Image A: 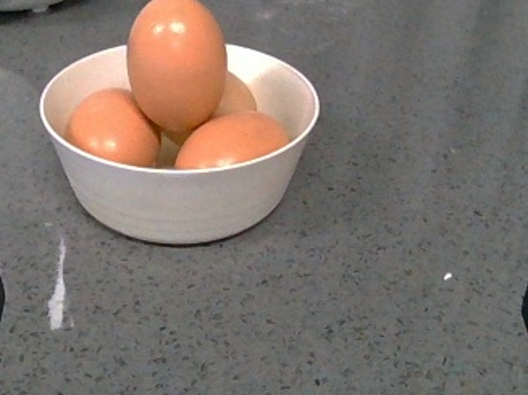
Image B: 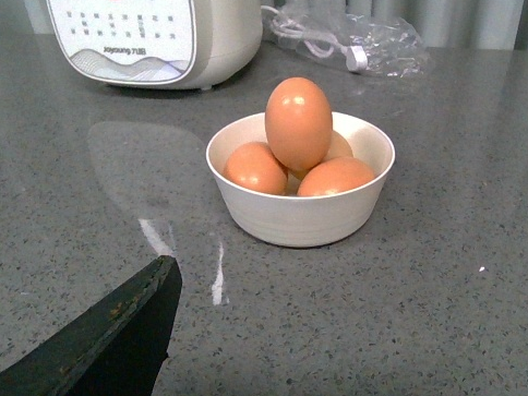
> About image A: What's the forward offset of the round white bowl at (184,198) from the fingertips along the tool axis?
121 mm along the approach axis.
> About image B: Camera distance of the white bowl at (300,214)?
239 mm or so.
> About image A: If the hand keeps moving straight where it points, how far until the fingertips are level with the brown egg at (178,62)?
159 mm from the fingertips.
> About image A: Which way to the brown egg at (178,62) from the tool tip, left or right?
Hmm, left.
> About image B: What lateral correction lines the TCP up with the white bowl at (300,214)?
That's 16 mm to the left.
